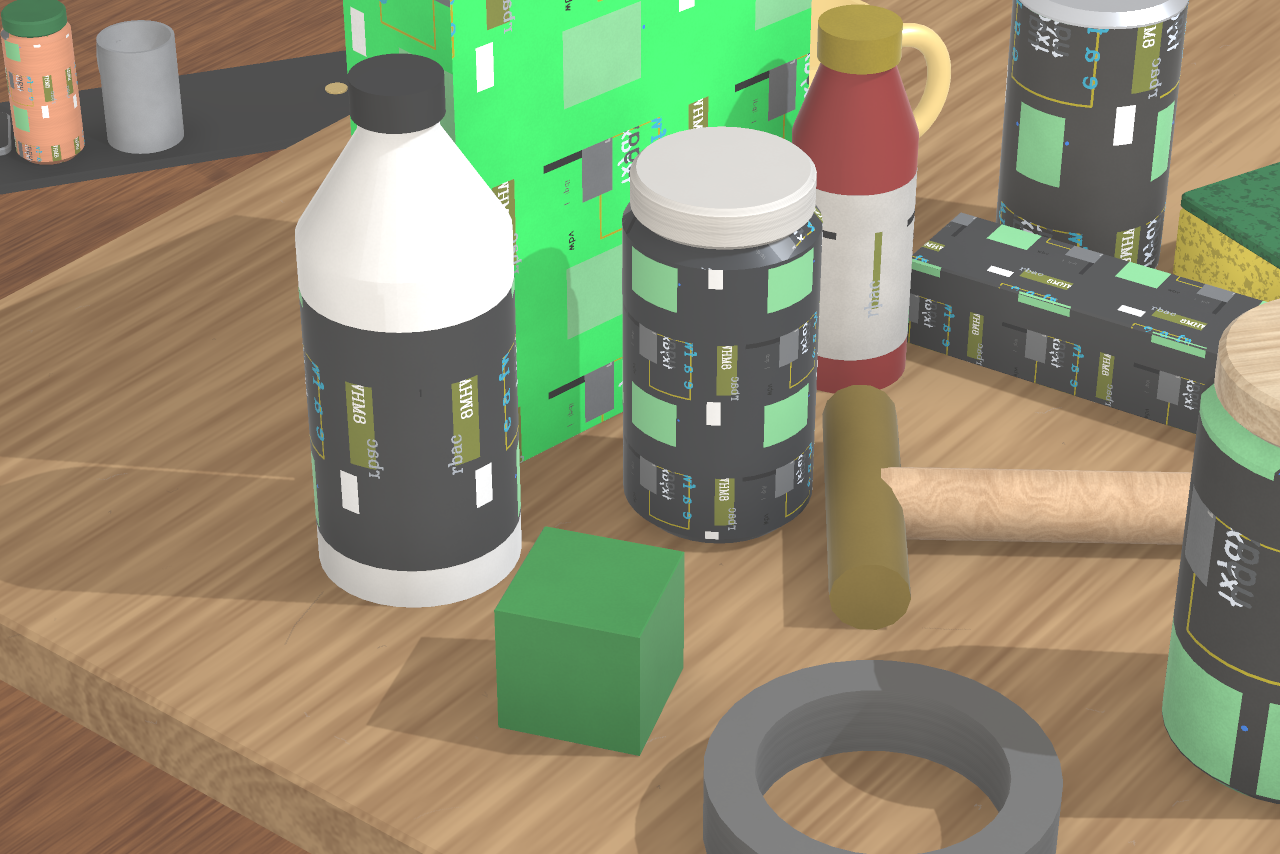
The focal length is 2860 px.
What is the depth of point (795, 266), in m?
0.93
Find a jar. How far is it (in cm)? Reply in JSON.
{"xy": [720, 333], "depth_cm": 93.4}
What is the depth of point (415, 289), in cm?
89.0
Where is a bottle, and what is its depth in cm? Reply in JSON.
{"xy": [861, 195], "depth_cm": 102.2}
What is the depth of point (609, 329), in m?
1.03
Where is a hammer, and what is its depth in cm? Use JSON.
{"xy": [960, 507], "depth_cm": 97.2}
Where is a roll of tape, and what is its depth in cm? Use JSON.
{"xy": [879, 721], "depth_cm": 88.7}
